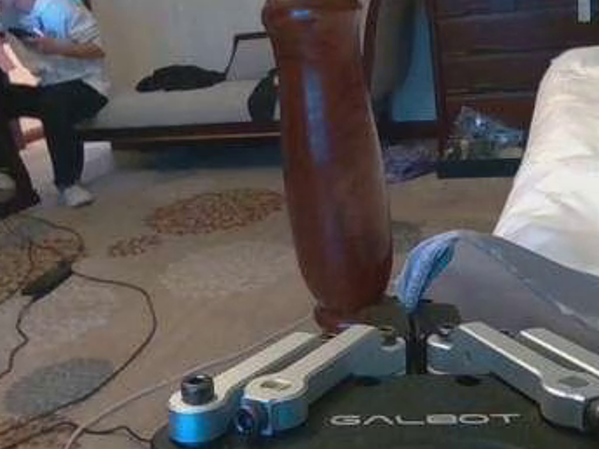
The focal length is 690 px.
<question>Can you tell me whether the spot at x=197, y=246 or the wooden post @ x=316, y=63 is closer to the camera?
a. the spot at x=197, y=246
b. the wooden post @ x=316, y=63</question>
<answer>b</answer>
